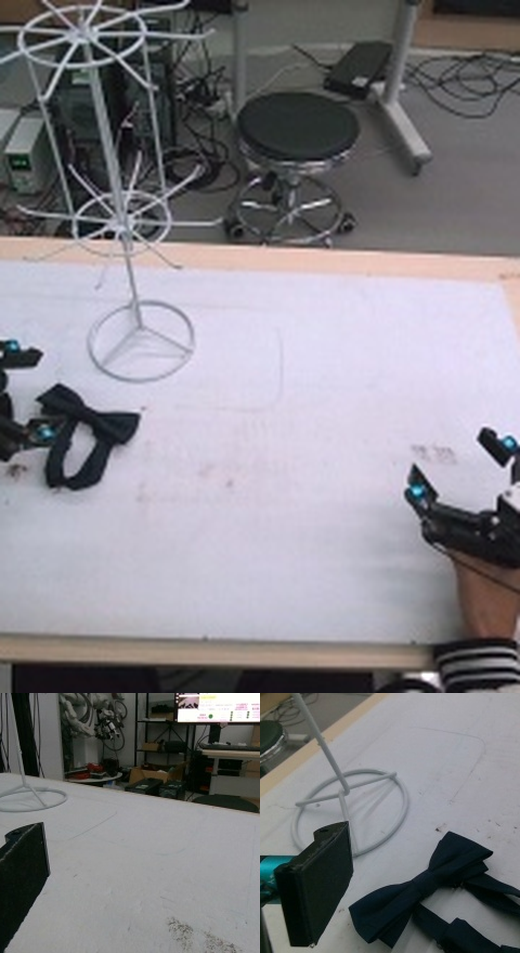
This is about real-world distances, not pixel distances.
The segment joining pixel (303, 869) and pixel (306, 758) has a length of 14 inches.
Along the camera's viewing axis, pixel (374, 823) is 10 inches out.
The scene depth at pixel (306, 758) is 16 inches.
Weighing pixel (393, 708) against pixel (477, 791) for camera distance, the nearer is pixel (477, 791).
